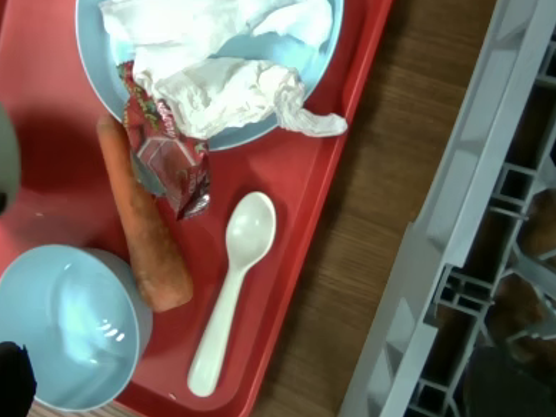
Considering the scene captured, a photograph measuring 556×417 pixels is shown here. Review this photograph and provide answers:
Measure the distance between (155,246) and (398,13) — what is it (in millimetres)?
218

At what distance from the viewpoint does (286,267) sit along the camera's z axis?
0.315 m

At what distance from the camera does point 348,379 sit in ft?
1.067

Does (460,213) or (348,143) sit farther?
(348,143)

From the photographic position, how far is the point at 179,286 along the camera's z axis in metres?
0.309

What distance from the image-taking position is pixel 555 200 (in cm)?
28.2

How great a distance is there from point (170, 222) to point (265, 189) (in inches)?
2.96

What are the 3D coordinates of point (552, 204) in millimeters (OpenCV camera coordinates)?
(161, -2, 283)

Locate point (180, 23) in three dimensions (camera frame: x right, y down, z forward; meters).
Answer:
(-0.058, -0.110, 0.269)

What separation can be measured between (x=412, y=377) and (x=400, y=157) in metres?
0.142

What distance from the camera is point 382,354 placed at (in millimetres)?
260

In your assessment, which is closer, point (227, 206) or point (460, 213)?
point (460, 213)

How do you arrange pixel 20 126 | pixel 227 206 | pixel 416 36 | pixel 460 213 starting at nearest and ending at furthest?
pixel 460 213 < pixel 416 36 < pixel 227 206 < pixel 20 126

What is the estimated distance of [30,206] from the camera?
1.179 feet

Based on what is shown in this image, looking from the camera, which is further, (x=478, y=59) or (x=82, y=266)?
(x=82, y=266)

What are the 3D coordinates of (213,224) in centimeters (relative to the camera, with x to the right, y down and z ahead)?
(-4.6, 1.2, 33.0)

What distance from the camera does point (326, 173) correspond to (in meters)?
0.297

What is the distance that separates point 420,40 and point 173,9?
15.4 cm

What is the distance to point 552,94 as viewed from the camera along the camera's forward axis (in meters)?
0.277

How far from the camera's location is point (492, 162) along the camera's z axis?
0.653 ft

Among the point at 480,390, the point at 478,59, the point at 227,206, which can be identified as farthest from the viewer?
the point at 227,206

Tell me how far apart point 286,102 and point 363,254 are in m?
0.116

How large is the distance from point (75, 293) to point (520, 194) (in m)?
0.321
